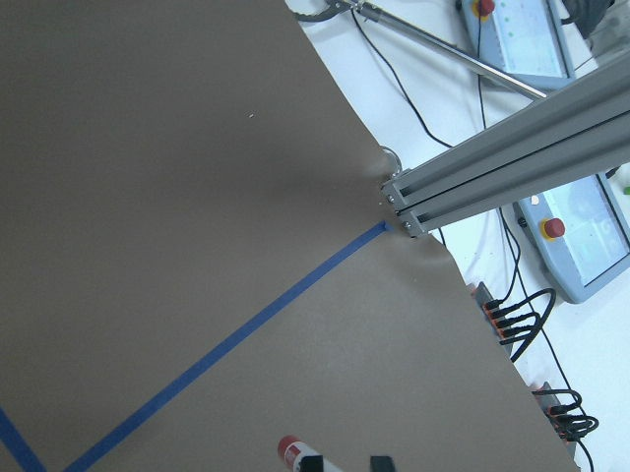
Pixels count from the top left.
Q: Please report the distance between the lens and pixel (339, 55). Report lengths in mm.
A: 641 mm.
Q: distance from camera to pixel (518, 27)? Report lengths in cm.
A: 78.7 cm.
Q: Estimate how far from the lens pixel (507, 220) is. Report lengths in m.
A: 0.717 m.
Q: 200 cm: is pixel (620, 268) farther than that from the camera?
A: No.
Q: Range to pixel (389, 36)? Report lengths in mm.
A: 691 mm.
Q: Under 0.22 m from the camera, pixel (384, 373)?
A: No.
